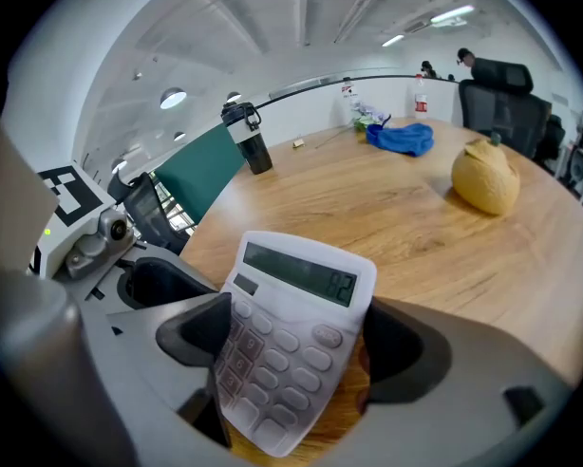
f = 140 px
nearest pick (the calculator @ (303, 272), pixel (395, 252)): The calculator @ (303, 272)
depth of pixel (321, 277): 9.3 cm
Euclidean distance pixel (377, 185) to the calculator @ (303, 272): 18.5 cm
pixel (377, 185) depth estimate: 18.9 cm
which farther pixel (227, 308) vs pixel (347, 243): Pixel (347, 243)
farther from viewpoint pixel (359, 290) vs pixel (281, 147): Pixel (281, 147)
